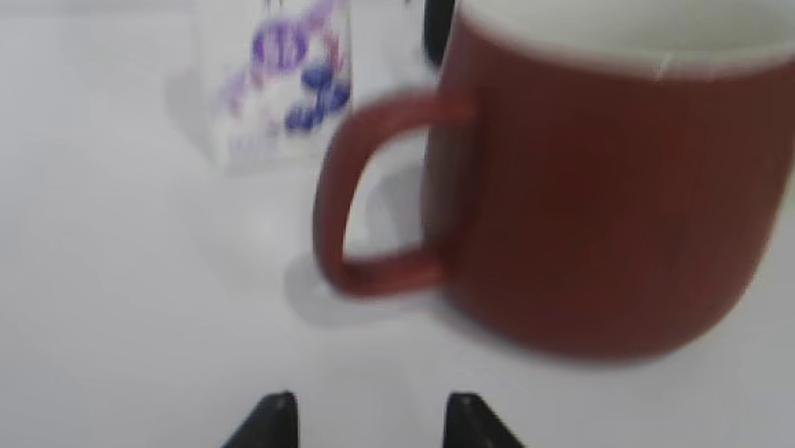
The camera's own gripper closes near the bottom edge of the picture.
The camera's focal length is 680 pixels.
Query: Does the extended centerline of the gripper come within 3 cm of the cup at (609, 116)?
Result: No
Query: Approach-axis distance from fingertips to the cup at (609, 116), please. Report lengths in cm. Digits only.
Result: 3.5
